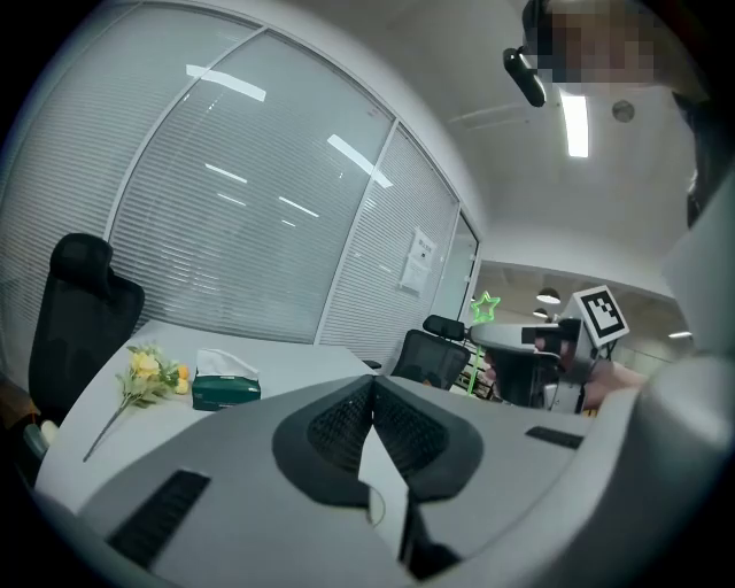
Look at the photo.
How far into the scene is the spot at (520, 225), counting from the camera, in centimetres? I'd say 193.9 cm.
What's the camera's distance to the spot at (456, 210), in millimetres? The depth is 1612 mm.
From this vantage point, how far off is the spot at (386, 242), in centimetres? It's roughly 111.2 cm from the lens.
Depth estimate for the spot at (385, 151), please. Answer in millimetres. Estimated at 937 mm.
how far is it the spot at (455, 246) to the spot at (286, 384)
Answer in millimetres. My estimate is 1987 mm.
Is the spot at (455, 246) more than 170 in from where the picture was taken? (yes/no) no
